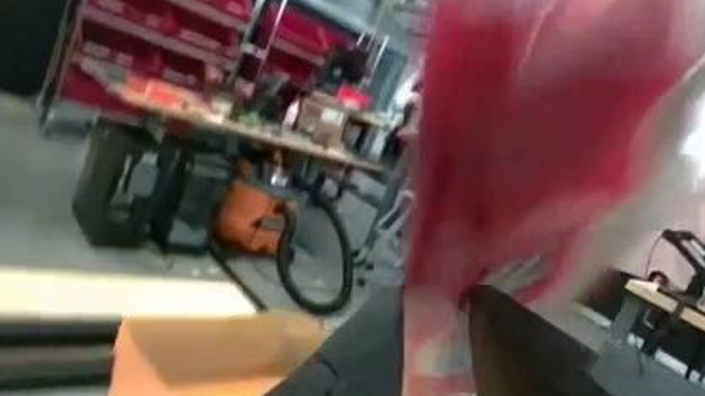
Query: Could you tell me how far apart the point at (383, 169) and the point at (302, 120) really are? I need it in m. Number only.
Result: 0.7
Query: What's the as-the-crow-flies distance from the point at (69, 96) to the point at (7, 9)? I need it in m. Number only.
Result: 0.6
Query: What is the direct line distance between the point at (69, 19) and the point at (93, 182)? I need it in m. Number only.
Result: 1.5
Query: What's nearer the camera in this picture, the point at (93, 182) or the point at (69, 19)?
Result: point at (93, 182)
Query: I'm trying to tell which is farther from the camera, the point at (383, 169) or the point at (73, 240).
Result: point at (383, 169)
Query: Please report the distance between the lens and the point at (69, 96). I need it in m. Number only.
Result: 3.6
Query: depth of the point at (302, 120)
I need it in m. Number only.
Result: 3.6
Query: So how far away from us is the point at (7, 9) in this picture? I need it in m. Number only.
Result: 3.5
